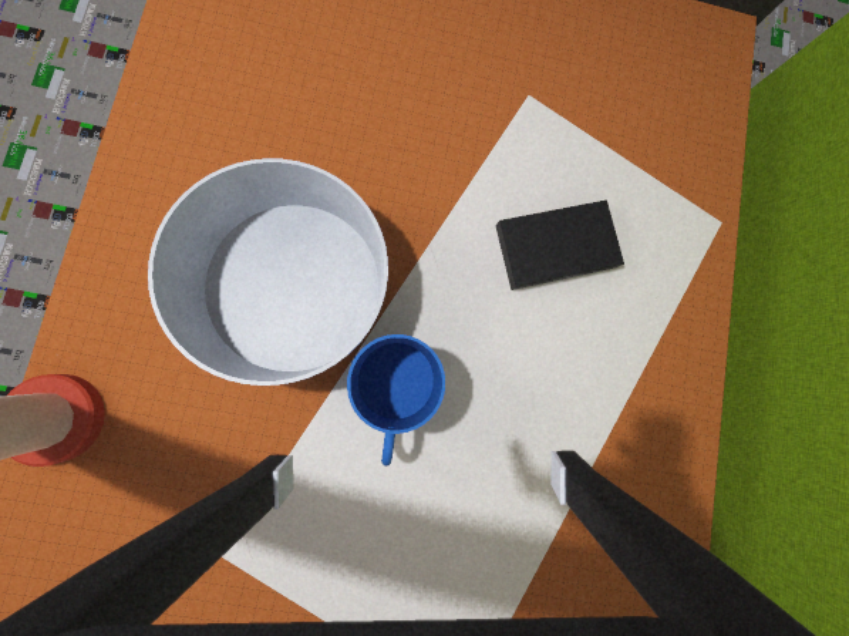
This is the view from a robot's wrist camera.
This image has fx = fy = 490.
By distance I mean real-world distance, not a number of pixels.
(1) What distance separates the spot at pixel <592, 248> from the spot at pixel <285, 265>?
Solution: approximately 356 mm
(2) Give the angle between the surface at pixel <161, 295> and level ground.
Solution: approximately 85°
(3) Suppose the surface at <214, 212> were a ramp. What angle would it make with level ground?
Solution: approximately 86°
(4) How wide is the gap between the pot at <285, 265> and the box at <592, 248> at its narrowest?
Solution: approximately 144 mm
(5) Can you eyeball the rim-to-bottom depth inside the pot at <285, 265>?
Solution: approximately 103 mm
